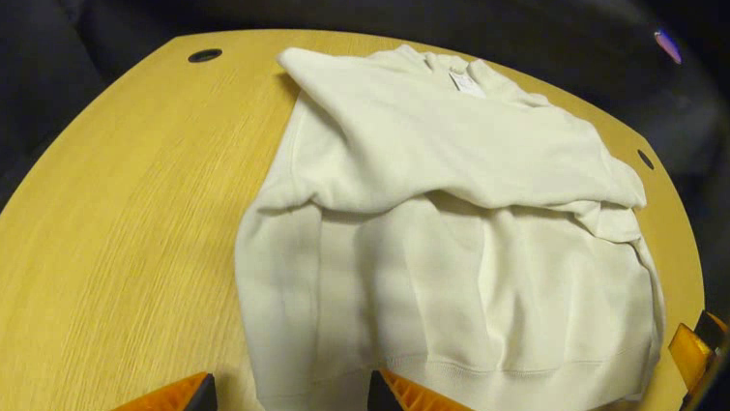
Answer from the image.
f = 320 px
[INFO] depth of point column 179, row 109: 27.9 cm
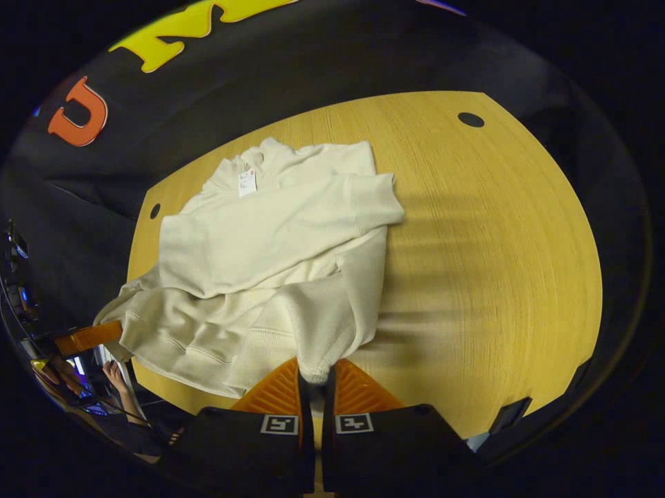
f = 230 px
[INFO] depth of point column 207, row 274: 33.7 cm
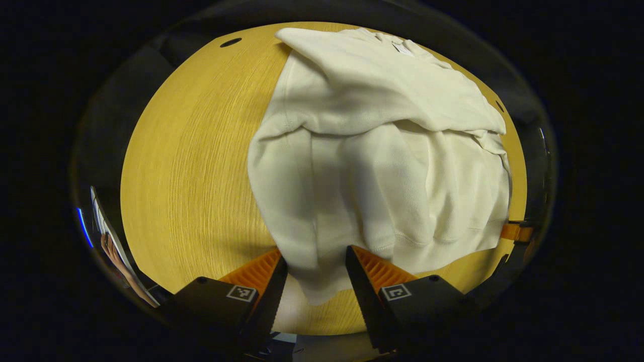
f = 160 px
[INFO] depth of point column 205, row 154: 14.8 cm
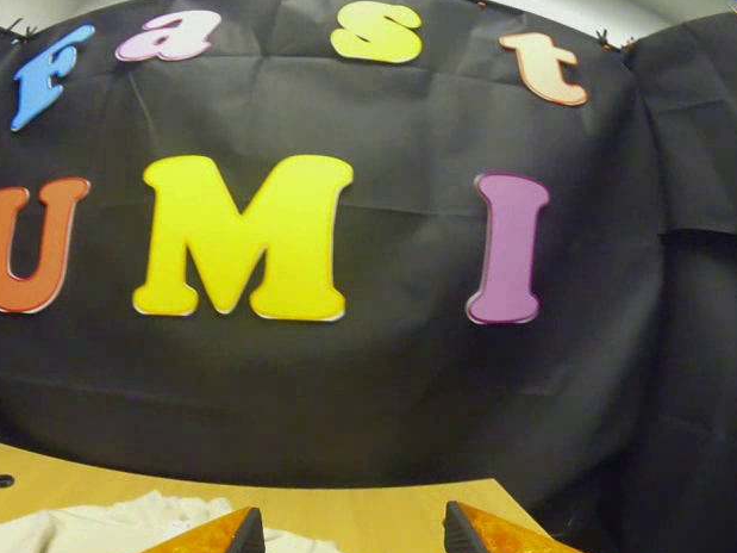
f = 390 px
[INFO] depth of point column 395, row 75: 68.2 cm
